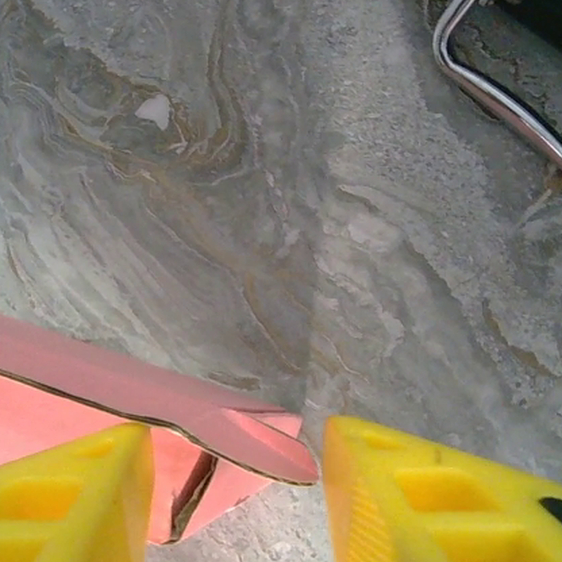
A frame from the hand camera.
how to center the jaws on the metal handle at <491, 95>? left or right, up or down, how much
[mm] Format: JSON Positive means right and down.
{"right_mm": 115, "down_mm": -33}

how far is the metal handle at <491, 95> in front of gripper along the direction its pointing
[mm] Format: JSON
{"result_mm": 171}

